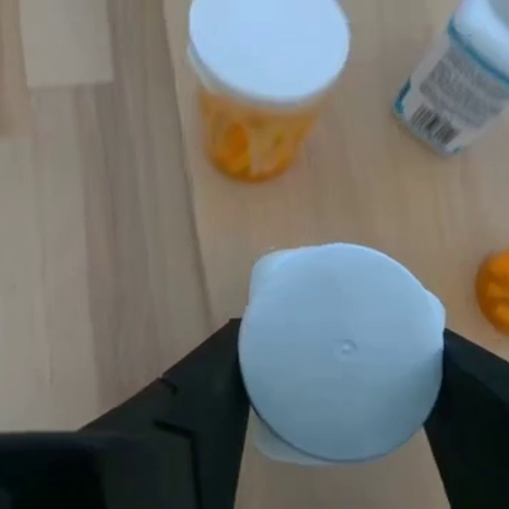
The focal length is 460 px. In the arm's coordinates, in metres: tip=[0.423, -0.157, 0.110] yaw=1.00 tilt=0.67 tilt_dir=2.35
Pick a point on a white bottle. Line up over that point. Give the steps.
White bottle: pixel (338, 371)
Going straight down, the gripper lands at: (338, 333)
Gap right in the image: about -0.006 m
Gap up in the image: about -0.010 m
Image right, in the arm's axes = (cos(yaw), sin(yaw)) = (cos(1.00), sin(1.00)) = (0.540, 0.841)
Image up, in the arm's axes = (-sin(yaw), cos(yaw)) = (-0.841, 0.540)
Move = gap right * image right + gap up * image up = -0.006 * (0.540, 0.841) + (-0.010) * (-0.841, 0.540) = (0.005, -0.010) m
Goal = tip + move = (0.423, -0.157) + (0.005, -0.010) = (0.428, -0.167) m
Length of the move = sqrt(0.005^2 + (-0.010)^2) = 0.011 m
Lined up already (within 0.02 m)? 0.011 < 0.02, so yes
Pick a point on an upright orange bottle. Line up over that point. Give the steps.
Upright orange bottle: pixel (262, 85)
Going straight down, the gripper lands at: (338, 333)
Gap right in the image: about -0.019 m
Gap up in the image: about 0.065 m
Image right, in the arm's axes = (cos(yaw), sin(yaw)) = (cos(1.00), sin(1.00)) = (0.540, 0.841)
Image up, in the arm's axes = (-sin(yaw), cos(yaw)) = (-0.841, 0.540)
Move = gap right * image right + gap up * image up = -0.019 * (0.540, 0.841) + 0.065 * (-0.841, 0.540) = (-0.065, 0.019) m
Goal = tip + move = (0.423, -0.157) + (-0.065, 0.019) = (0.358, -0.138) m
Length of the move = sqrt((-0.065)^2 + 0.019^2) = 0.068 m
Lined up already (within 0.02 m)? 0.068 >= 0.02, so no
